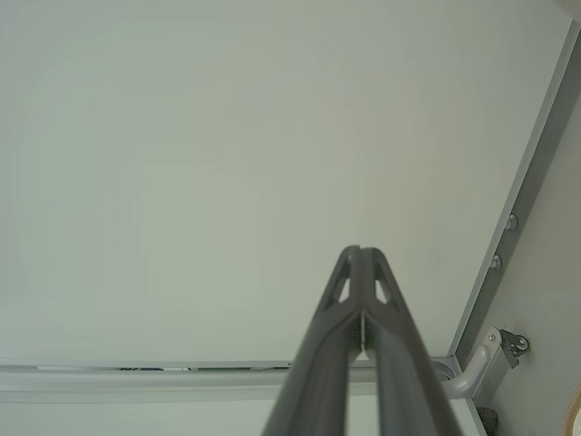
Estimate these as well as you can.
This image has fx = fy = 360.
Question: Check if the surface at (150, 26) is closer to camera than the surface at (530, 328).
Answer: Yes

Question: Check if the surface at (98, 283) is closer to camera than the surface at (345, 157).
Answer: No

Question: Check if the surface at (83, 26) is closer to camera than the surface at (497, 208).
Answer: Yes

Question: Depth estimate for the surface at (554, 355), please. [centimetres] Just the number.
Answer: 58.7

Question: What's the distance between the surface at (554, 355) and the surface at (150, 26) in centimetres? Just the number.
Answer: 88.9

